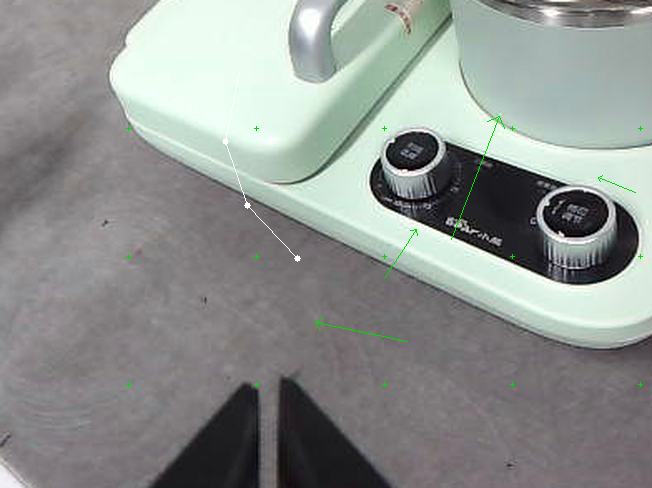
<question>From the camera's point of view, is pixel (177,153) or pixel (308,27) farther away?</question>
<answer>pixel (177,153)</answer>
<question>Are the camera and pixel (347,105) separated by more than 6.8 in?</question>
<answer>Yep</answer>
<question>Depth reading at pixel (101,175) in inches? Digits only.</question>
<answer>21.2</answer>
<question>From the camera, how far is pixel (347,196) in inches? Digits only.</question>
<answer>15.9</answer>
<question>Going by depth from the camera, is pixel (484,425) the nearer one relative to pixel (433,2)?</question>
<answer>Yep</answer>
